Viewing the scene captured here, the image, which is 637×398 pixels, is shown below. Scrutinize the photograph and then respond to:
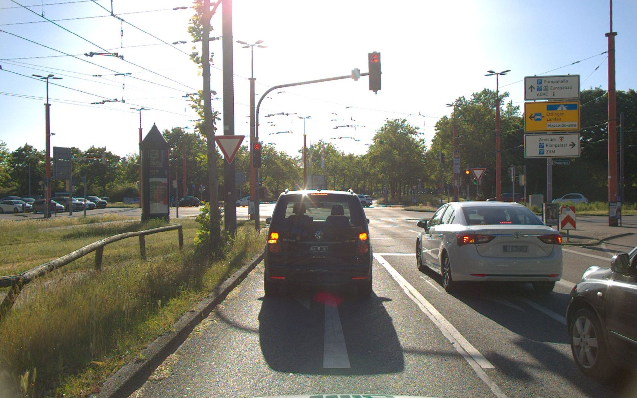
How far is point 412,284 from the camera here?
9524mm

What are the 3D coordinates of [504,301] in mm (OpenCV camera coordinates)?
(2680, 1500, 7947)

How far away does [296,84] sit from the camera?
58.1 feet

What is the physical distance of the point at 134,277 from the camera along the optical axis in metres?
7.86

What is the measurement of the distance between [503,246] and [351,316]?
8.38 ft

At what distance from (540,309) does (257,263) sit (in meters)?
6.34

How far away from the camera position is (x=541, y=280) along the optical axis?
27.3 feet

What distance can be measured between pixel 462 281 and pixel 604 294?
13.8 feet

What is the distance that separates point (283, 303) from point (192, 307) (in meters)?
1.50

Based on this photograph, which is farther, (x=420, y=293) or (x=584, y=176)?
(x=584, y=176)

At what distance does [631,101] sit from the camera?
63281 mm

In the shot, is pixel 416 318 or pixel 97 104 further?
pixel 97 104

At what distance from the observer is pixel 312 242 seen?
7987mm

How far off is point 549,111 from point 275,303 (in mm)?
18361

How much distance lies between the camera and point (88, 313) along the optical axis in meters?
5.53

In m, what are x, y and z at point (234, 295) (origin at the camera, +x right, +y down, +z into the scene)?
(-1.40, 1.48, 8.38)

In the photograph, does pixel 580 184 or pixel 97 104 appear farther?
pixel 580 184

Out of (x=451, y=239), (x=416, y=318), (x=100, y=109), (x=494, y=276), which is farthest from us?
(x=100, y=109)

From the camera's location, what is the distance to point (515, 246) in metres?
8.23

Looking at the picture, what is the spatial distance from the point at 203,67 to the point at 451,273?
23.7 ft

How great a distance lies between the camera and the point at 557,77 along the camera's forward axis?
22248 millimetres

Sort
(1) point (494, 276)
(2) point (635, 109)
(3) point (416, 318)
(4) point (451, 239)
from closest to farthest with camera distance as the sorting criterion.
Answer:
(3) point (416, 318) < (1) point (494, 276) < (4) point (451, 239) < (2) point (635, 109)

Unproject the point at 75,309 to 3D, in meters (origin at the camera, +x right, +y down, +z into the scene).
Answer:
(-2.53, 1.11, 5.45)
